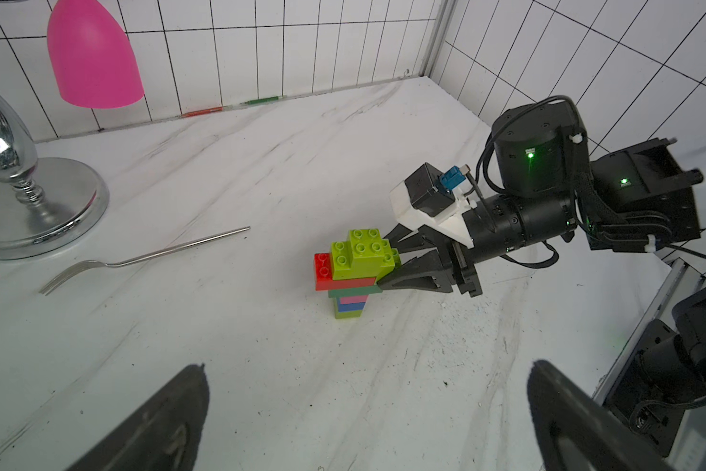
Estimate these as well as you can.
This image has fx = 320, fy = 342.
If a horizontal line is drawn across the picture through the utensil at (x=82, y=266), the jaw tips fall below it.
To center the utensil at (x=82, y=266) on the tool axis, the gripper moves 0.320 m to the left and 0.148 m down.
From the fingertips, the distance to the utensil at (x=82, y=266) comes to 0.422 m.
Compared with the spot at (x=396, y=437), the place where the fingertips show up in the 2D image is higher.
